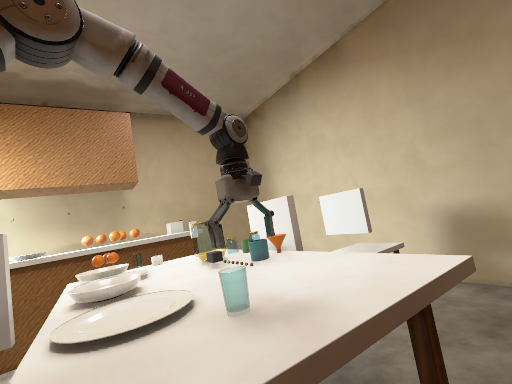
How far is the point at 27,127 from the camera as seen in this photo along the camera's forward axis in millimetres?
2872

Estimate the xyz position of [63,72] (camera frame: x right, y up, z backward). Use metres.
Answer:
(-2.280, 1.416, -3.055)

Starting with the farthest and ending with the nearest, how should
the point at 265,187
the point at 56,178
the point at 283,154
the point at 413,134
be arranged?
1. the point at 265,187
2. the point at 283,154
3. the point at 56,178
4. the point at 413,134

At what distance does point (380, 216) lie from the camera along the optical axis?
3.072 meters

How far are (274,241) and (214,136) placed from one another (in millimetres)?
802

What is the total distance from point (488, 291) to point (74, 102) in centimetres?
526.4

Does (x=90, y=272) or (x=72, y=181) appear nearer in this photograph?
(x=90, y=272)

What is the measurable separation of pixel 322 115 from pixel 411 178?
1.495m

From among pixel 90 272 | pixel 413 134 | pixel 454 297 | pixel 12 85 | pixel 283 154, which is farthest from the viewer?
pixel 283 154

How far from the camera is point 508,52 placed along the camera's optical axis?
80.77 inches

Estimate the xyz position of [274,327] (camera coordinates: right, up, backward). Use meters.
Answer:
(0.032, -0.234, -0.445)

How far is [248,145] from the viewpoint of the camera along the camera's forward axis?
17.518 feet

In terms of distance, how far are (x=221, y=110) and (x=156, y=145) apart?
425.3cm

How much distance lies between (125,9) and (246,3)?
1127 millimetres

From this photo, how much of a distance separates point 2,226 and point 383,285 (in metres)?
4.364

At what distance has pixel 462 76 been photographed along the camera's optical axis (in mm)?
2307

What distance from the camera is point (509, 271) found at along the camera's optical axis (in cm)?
216.2

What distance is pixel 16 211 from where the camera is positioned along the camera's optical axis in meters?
3.319

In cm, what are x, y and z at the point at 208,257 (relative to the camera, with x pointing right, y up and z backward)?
(-22.1, -30.5, -120.2)

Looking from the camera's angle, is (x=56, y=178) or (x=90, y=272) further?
(x=56, y=178)

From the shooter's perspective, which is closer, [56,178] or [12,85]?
[56,178]

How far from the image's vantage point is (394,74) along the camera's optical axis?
109.95 inches

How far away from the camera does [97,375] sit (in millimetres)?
386
